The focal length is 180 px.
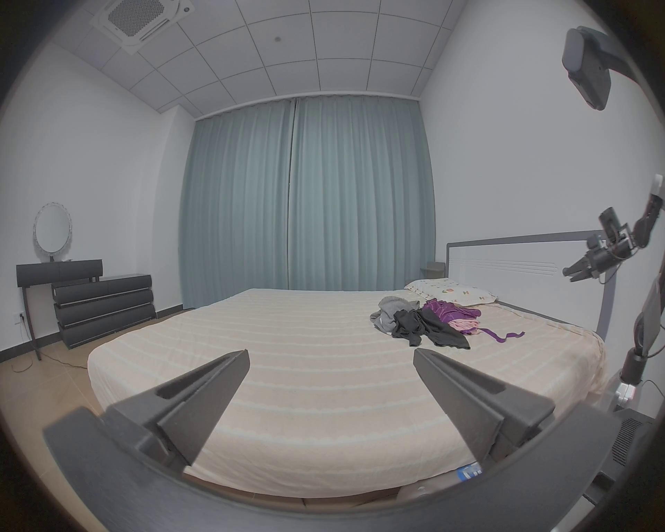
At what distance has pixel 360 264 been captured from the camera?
194.9cm

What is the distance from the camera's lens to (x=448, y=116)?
128.0cm

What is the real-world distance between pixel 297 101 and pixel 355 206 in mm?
1693

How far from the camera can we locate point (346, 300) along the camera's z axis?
130.4cm

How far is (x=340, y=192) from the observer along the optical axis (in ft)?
6.251

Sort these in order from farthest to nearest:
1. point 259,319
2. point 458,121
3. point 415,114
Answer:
point 415,114
point 458,121
point 259,319

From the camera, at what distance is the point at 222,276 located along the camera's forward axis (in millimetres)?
2017

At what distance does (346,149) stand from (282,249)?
1.381m

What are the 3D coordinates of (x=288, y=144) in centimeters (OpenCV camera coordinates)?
(-52.7, -147.1, 188.6)

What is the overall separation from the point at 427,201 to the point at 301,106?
6.621ft

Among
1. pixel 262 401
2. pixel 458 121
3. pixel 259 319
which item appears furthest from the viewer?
pixel 458 121

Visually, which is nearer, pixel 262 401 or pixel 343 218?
pixel 262 401

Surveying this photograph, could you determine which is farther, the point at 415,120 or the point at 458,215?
the point at 415,120

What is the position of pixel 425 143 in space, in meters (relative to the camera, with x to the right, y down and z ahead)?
(1.173, -1.541, 1.825)

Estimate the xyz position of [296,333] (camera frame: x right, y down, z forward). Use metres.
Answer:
(-0.148, 0.281, 0.717)

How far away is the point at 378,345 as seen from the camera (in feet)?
2.009

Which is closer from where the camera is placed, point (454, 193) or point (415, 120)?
point (454, 193)

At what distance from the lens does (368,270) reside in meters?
1.951

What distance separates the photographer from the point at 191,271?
80.40 inches

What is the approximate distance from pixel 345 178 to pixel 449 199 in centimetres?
113.8

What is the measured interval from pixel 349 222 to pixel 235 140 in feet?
6.221

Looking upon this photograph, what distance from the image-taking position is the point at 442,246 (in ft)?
5.761

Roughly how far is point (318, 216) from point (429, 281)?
51.43 inches
